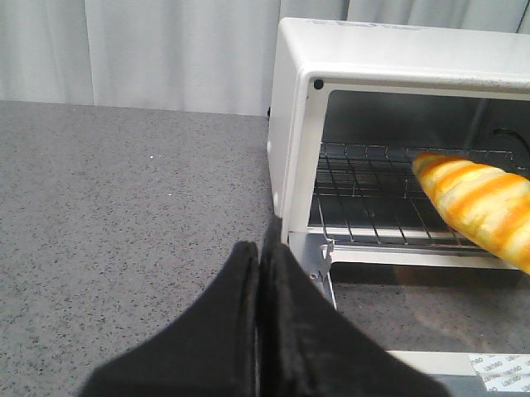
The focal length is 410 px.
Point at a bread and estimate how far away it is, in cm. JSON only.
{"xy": [480, 208], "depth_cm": 32.6}
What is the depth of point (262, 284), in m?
0.112
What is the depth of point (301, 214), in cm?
37.7
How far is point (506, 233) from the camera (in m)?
0.316
